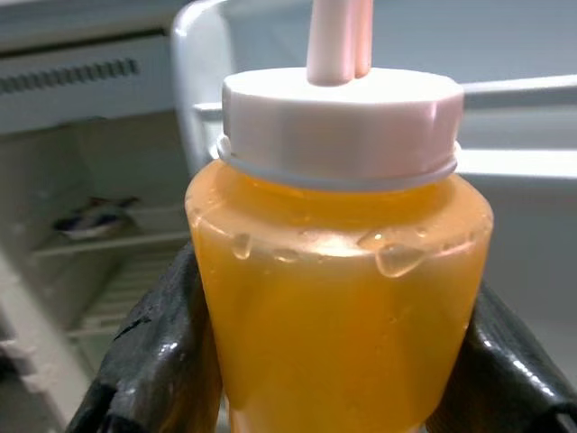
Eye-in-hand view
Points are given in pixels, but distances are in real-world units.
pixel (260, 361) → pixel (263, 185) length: 0.029 m.
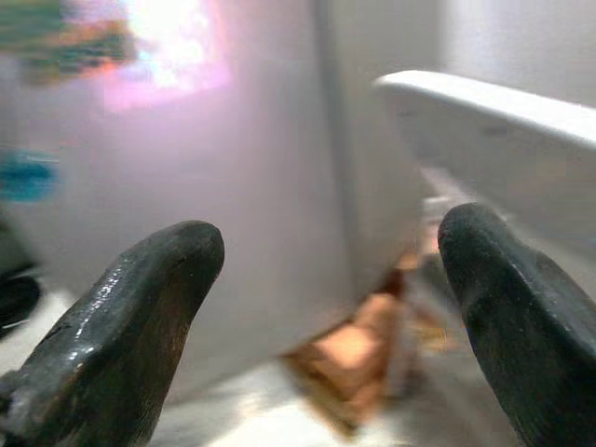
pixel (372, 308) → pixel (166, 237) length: 0.829 m.
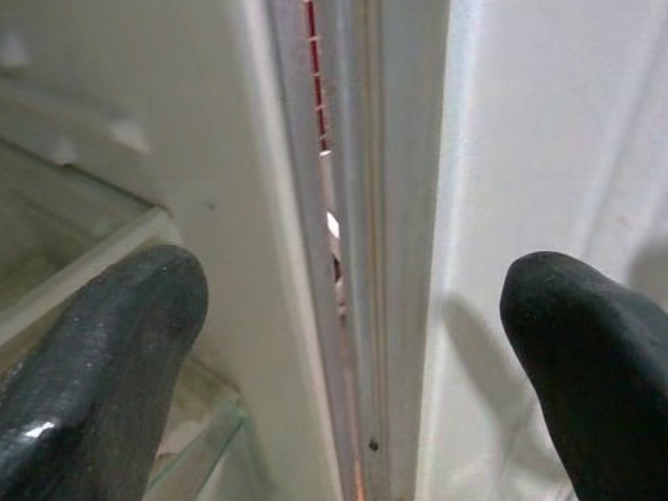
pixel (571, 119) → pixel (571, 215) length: 0.032 m.
